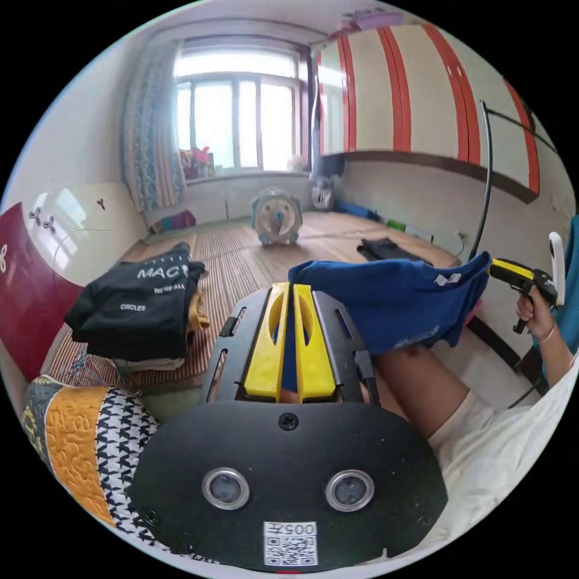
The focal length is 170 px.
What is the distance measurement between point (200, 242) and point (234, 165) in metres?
1.330

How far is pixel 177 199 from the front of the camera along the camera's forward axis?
4.532 ft

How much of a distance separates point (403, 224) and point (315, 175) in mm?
1180

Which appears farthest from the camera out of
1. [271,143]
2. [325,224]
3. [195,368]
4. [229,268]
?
[271,143]

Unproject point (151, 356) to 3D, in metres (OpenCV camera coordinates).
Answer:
(-0.328, 0.151, 0.298)

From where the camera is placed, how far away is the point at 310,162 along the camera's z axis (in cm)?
187.2

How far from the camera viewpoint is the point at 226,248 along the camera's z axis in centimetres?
103.6

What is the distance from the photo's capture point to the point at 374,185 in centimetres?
163.5

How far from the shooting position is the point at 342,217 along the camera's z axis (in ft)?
5.742

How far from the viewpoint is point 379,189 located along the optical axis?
5.277 ft

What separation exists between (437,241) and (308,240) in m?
1.340

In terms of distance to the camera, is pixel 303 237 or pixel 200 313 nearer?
pixel 200 313

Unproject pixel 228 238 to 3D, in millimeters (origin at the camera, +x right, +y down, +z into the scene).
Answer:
(-483, -412, 1216)

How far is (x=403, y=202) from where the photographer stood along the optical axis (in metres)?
1.428

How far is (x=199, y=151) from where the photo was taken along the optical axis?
137.2 cm

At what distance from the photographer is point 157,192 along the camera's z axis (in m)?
1.231

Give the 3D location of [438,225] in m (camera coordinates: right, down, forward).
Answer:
(1.421, -0.640, 1.195)

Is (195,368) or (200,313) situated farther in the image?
(200,313)

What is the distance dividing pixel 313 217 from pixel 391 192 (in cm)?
94.3

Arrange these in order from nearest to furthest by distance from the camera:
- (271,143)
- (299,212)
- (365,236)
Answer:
(299,212) < (365,236) < (271,143)

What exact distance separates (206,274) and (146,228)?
1.557 meters

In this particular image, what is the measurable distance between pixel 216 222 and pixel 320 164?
4.554ft

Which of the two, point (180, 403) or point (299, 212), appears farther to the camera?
point (299, 212)
